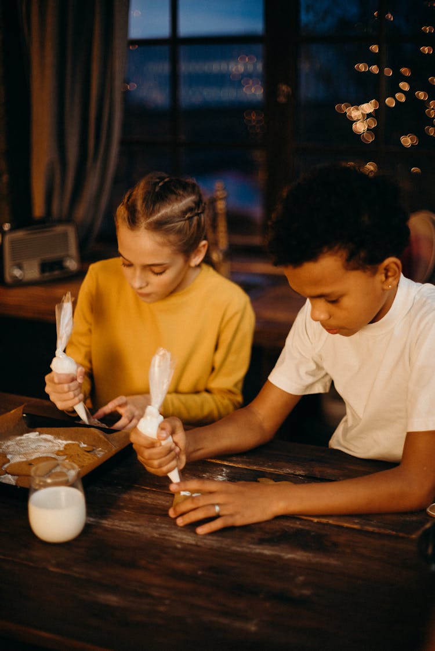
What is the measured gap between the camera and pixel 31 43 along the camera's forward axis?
3.33m

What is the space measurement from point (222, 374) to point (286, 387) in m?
0.35

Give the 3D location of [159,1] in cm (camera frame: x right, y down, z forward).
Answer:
(-27, -150, 334)

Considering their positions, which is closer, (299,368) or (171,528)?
(171,528)

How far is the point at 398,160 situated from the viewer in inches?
121

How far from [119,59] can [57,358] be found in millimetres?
2100

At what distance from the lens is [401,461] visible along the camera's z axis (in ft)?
4.49

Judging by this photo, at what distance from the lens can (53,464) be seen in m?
1.24

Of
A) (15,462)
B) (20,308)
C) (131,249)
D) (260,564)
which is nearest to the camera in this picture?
(260,564)

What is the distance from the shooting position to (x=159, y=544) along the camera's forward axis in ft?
3.96

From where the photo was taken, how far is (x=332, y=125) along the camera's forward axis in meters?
3.24

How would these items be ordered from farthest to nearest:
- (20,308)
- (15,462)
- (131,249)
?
(20,308) > (131,249) > (15,462)

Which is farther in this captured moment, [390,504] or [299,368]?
[299,368]

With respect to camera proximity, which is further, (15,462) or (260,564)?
(15,462)

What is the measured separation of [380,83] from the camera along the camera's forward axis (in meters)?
3.03

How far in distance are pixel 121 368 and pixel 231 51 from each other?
74.1 inches

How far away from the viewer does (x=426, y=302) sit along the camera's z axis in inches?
57.7

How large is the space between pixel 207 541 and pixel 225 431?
351 millimetres

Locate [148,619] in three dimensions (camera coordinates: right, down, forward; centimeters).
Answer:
(-10, 41, 102)

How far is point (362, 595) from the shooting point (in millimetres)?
1079

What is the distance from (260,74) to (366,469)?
231 centimetres

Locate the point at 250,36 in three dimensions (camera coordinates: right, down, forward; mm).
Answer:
(145, -1280, 3203)

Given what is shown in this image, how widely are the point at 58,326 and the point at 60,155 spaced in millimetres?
2028
